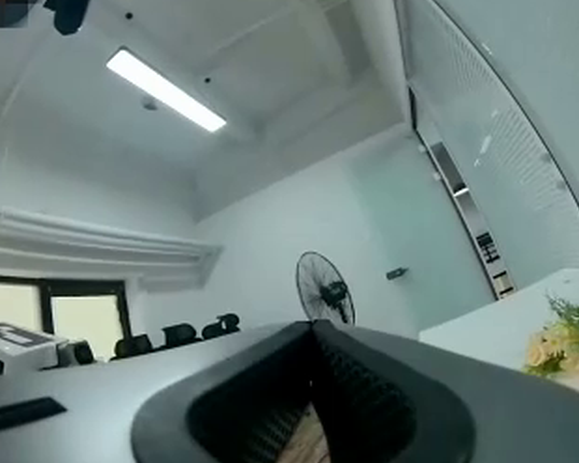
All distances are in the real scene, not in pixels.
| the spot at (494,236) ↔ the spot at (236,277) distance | 2.8 meters |
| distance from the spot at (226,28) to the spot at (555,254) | 2.9 meters |
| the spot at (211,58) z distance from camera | 2.4 meters |
